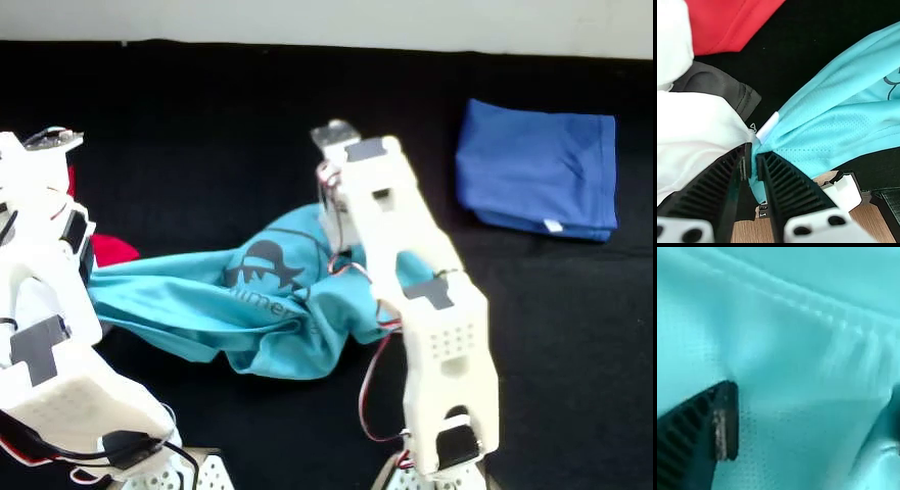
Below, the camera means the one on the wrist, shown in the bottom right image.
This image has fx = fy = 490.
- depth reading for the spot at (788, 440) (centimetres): 13.3
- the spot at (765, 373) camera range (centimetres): 12.8
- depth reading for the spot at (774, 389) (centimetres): 12.9
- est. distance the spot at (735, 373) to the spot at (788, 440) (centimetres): 2.3
